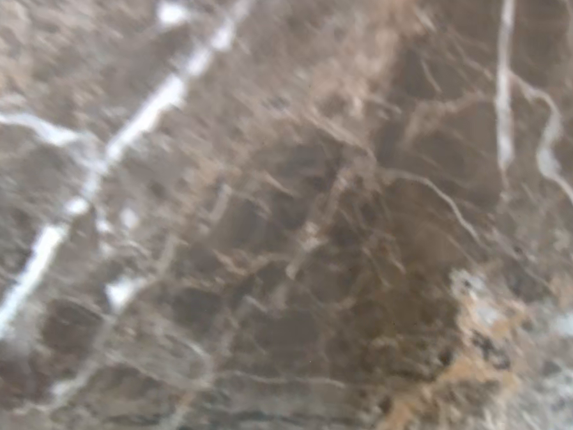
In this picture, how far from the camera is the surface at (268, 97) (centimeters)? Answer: 11.9
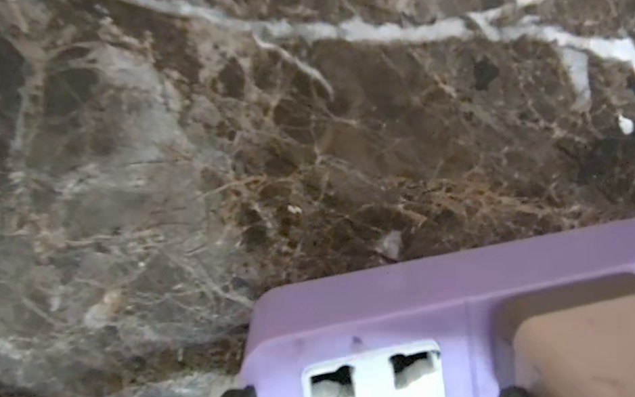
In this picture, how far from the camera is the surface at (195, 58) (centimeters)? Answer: 12.7
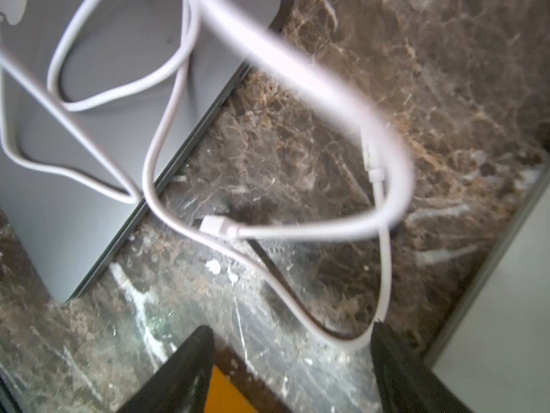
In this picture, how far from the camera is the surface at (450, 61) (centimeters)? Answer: 8.8
